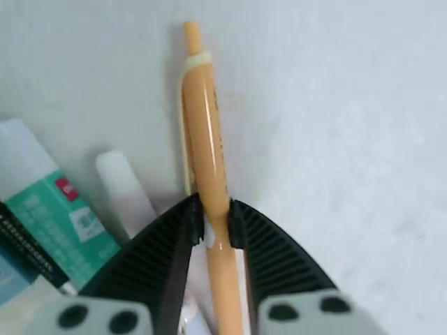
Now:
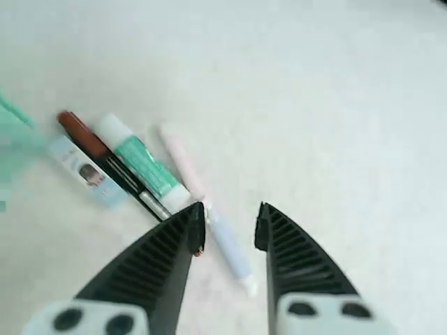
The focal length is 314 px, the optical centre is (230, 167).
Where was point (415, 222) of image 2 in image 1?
out of view
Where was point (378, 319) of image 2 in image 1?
on the gripper
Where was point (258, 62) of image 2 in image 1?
out of view
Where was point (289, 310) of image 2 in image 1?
on the gripper
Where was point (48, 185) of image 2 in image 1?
out of view
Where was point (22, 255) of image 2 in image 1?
out of view
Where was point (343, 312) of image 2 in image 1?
on the gripper
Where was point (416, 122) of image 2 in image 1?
out of view
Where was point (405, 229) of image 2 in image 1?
out of view
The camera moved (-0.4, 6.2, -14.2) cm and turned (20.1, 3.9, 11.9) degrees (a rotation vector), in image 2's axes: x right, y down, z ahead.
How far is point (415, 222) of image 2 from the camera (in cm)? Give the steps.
Match in image 1: out of view, so can't triangulate
Depth by eye ≈ 26.0 cm
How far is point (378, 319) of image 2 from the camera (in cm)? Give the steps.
Match in image 1: it moves with the camera, so can't triangulate
Depth by eye ≈ 7.2 cm
